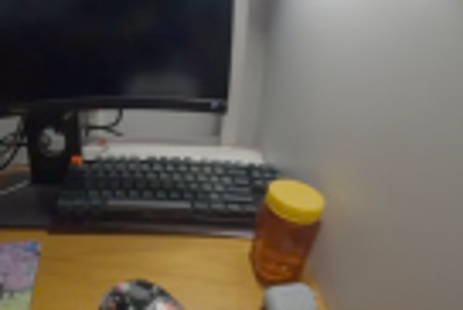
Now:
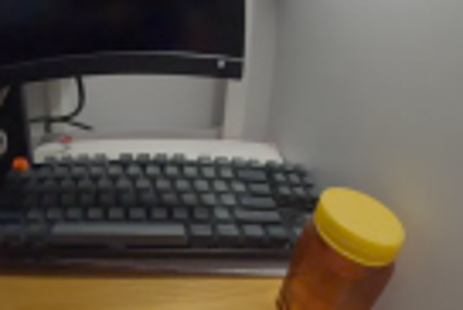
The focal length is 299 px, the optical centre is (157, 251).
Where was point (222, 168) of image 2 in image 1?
[217, 167]
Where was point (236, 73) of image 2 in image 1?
[223, 110]
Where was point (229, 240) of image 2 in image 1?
[218, 212]
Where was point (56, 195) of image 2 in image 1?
[106, 182]
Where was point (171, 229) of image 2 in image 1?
[182, 205]
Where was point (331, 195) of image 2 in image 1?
[278, 184]
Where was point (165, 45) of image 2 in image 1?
[180, 93]
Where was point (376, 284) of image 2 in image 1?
[308, 237]
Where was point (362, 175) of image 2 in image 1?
[309, 172]
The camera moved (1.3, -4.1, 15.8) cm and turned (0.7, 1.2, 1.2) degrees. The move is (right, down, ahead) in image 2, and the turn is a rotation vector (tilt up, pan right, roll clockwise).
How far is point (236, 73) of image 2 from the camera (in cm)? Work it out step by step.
Match in image 1: (223, 110)
Lens distortion: too large to triangulate
Depth by eye: about 19.5 cm
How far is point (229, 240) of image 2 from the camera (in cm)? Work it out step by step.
Match in image 1: (218, 212)
Lens distortion: small
Without the rotation = (218, 212) rotated by (-0.7, -1.2, -1.2) degrees = (211, 215)
Shift in y = 215 - 240 = -25 px
Pixels from centre = 215 - 251 = -36 px
Depth = (focal length * move down - pixels from centre * move ahead) / shift = (299 * (-4.1) - (-36) * 15.8) / (-25) = (-1225.9 - (-568.8)) / (-25) = -657.1 / (-25) = 26.3 cm
